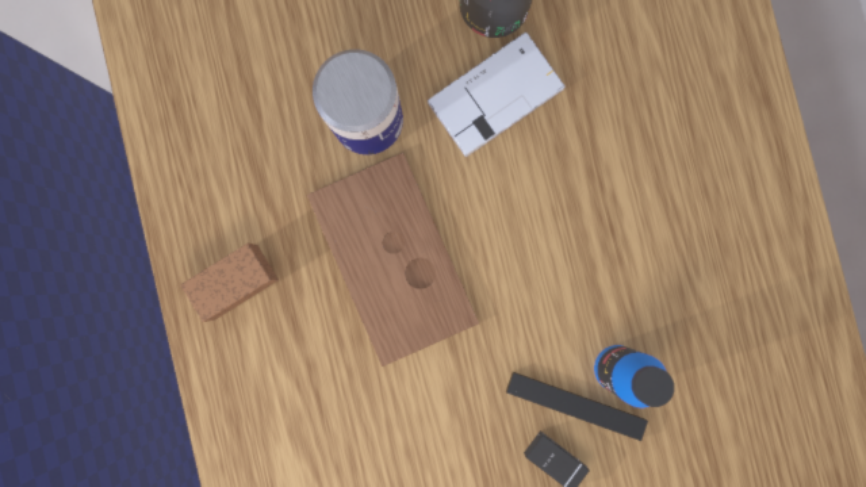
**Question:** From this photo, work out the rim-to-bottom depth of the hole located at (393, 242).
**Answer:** 5 mm

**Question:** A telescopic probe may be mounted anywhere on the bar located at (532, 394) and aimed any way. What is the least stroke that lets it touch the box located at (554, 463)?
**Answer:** 23 mm

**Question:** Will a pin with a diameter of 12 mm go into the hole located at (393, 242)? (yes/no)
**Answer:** yes

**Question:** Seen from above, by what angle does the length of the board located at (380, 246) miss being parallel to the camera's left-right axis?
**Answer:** 66 deg

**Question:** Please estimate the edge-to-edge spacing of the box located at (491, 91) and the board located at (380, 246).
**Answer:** 46 mm

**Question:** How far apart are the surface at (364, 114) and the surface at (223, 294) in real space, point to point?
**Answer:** 210 mm

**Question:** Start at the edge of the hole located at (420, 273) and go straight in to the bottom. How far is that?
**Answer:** 7 mm

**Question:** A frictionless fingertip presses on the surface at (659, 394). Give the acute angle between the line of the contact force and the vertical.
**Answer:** 0 deg

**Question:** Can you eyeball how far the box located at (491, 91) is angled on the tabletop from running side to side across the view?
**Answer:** 35 deg

